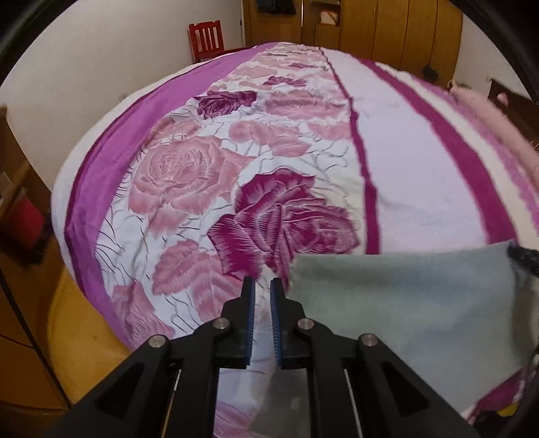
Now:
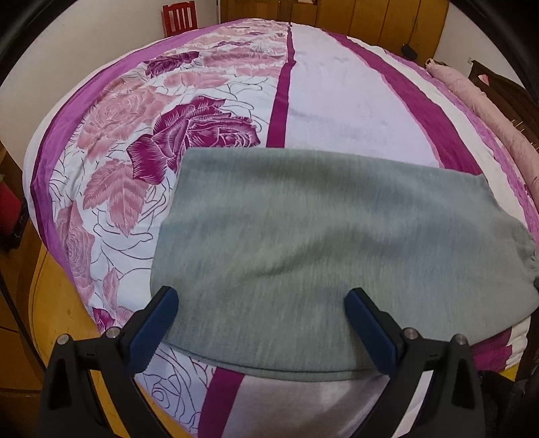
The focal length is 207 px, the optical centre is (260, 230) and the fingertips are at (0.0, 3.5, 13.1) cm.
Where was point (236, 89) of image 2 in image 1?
[324, 164]
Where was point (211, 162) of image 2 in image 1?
[321, 272]
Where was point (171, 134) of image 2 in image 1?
[261, 220]
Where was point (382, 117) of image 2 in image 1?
[444, 191]
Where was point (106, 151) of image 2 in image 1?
[175, 227]
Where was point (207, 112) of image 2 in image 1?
[299, 195]
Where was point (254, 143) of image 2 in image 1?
[356, 245]
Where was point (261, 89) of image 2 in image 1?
[347, 164]
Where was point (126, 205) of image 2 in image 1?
[217, 304]
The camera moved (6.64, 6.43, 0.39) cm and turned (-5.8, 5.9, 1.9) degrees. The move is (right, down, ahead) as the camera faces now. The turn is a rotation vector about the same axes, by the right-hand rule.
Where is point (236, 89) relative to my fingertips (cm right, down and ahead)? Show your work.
In image 1: (324, 164)
Lens distortion: too large to triangulate
Depth by eye ≈ 18.9 cm
Right of the camera ≈ -2.6 cm
Down from the camera ≈ -15.5 cm
From the fingertips = (right, down, depth) - fingertips = (-2.6, -15.5, 18.9) - (0.0, 3.5, 13.1) = (-2.6, -19.0, 5.8) cm
Between the fingers? no
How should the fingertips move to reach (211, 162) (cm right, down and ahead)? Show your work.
In image 1: (321, 272)
Lens distortion: small
Without the rotation = (321, 272) rotated by (5.8, -5.9, -1.9) degrees = (299, 248)
Shift in x = 299 - 211 = 88 px
Pixels from centre = 299 - 260 = 39 px
Depth = (focal length × move right - pixels from centre × move ahead) / shift = (207 × 6.64 - 39 × 0.39) / 88 = (1374.48 - 15.21) / 88 = 1359.27 / 88 = 15.4 cm
Right of the camera ≈ -3.9 cm
Down from the camera ≈ -5.3 cm
From the fingertips = (right, down, depth) - fingertips = (-3.9, -5.3, 15.4) - (0.0, 3.5, 13.1) = (-3.9, -8.8, 2.3) cm
Between the fingers? no
